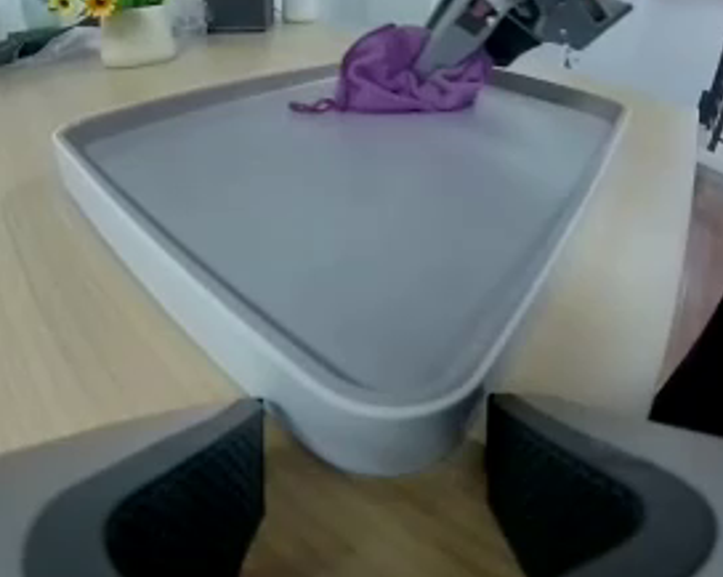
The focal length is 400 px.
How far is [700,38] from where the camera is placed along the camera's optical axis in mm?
1610

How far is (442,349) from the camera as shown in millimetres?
135

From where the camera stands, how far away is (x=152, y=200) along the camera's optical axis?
0.18 metres

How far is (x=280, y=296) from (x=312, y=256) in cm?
2.3

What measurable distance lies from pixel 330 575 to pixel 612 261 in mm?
188

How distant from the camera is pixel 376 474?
0.11 m

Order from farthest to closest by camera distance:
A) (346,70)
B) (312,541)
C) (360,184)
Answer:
1. (346,70)
2. (360,184)
3. (312,541)

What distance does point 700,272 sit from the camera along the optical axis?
129.2 cm

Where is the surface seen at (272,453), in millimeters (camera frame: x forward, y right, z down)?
(118, -26, 50)

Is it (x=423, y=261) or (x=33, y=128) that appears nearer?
(x=423, y=261)

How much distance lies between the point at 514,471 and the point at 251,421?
6.0cm

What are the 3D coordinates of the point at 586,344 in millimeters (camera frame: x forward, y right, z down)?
(149, 89, 25)

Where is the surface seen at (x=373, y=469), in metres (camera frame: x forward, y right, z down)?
(0.108, 0.003, 0.050)

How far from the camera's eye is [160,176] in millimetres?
195

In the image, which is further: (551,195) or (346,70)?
(346,70)

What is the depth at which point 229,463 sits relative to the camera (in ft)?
0.26

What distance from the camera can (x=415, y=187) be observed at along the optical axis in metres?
0.20

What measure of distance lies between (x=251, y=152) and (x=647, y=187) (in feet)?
0.94

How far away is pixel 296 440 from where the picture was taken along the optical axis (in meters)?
0.12

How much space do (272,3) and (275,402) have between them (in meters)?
0.87

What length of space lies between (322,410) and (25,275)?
0.15 metres

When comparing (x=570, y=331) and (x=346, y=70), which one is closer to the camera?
(x=570, y=331)

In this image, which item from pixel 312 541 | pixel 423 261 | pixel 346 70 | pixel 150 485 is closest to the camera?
pixel 150 485
